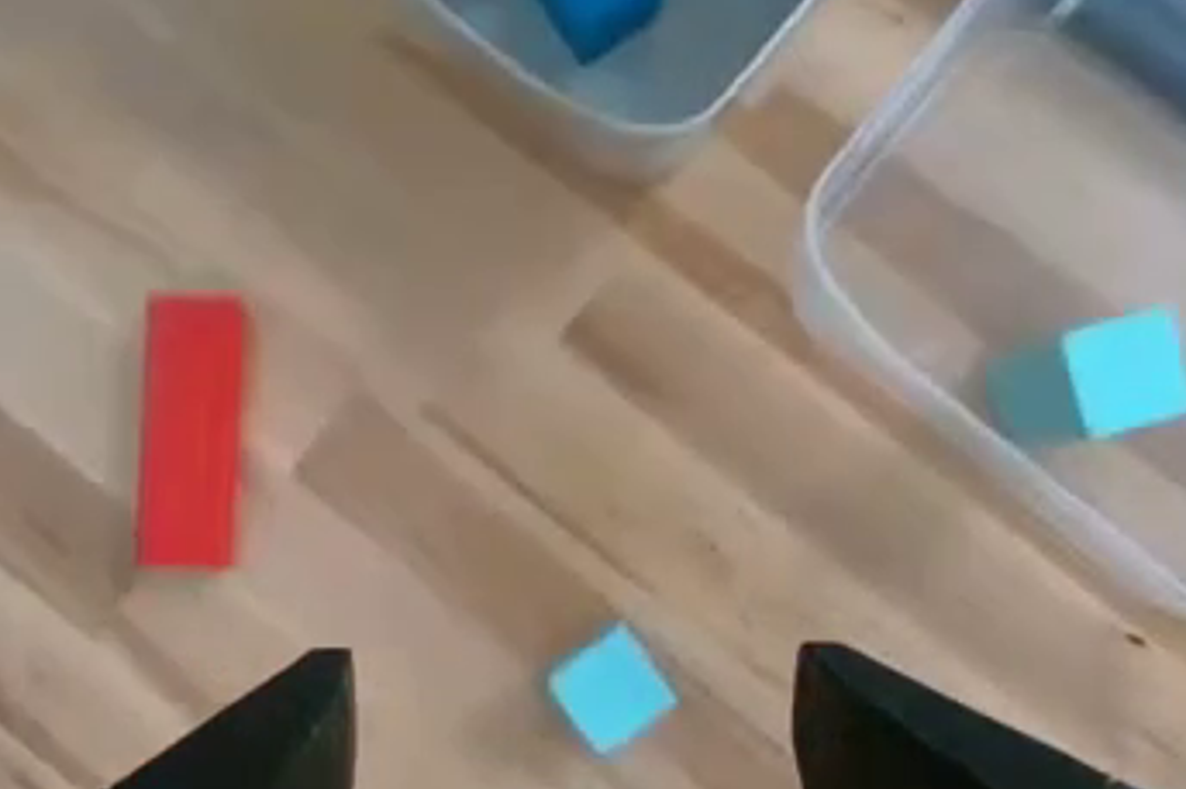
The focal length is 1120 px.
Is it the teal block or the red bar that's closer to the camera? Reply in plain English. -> For the teal block versus the red bar, closer to the camera is the teal block.
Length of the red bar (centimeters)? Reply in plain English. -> Measured along its longest side, the red bar is about 9.4 centimeters.
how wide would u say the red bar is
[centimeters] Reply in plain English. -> The real width of the red bar is roughly 3.5 centimeters.
